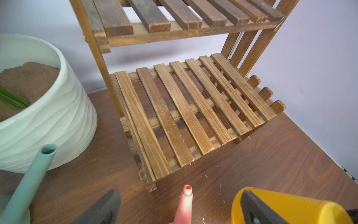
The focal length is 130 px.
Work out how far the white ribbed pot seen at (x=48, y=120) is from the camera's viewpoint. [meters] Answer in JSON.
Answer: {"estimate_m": 0.191}
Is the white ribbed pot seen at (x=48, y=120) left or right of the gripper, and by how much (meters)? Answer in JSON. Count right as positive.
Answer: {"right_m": -0.199}
